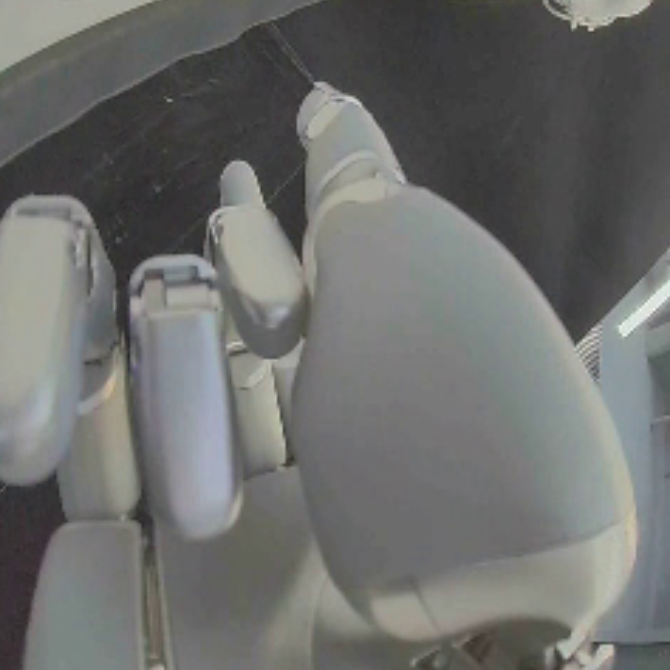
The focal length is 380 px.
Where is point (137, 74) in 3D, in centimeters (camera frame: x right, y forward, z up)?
(-16.6, 25.6, 16.2)

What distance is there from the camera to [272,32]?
31.46 inches

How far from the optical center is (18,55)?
0.463 ft

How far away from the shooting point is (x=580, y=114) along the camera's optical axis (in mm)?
646

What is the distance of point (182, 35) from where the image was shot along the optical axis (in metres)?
0.262

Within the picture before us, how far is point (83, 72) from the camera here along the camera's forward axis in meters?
0.204

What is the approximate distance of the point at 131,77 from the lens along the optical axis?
0.252 meters

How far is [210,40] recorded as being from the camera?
0.985ft

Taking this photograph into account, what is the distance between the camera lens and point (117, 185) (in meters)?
0.642

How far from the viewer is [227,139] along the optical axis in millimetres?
759
